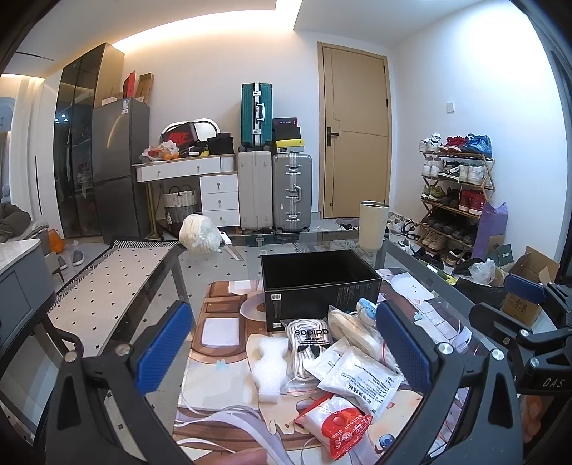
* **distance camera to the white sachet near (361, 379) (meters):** 0.19
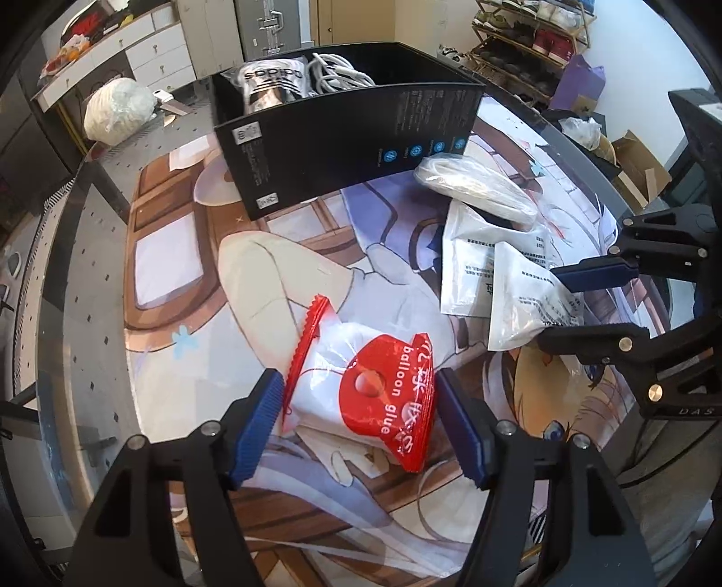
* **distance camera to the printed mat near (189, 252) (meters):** 0.16
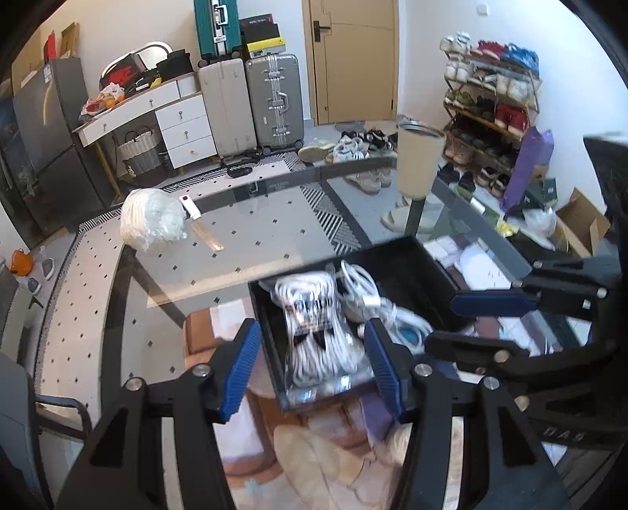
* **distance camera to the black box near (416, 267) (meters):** 0.24
